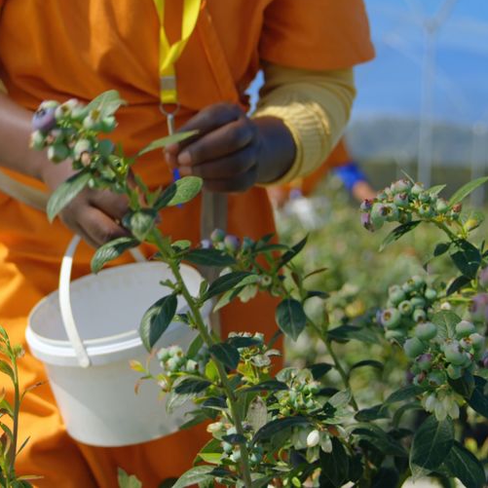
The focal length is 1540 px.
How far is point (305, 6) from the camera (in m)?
2.037
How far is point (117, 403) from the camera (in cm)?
176.1
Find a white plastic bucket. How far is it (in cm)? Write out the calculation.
Location: (106, 352)
Opposite edges: (78, 238), (114, 446)
Size in pixels = sqrt((114 - 78)**2 + (446 - 238)**2) = 211 px
True size ~ 24.4 cm
Depth = focal length * true size / size in pixels = 1540 * 24.4 / 211 = 178.1 cm
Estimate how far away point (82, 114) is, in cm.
140.2
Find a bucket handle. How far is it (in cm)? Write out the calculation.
Location: (65, 300)
Opposite edges: (77, 363), (80, 236)
Size in pixels = sqrt((80 - 77)**2 + (363 - 236)**2) = 127 px
True size ~ 14.1 cm
Depth = focal length * true size / size in pixels = 1540 * 14.1 / 127 = 171.0 cm
